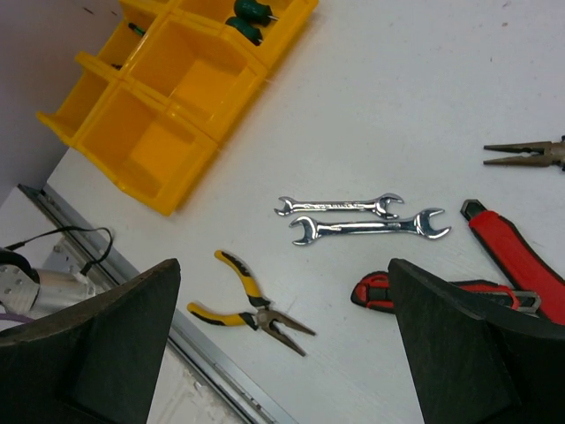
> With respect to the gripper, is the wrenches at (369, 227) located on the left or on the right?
right
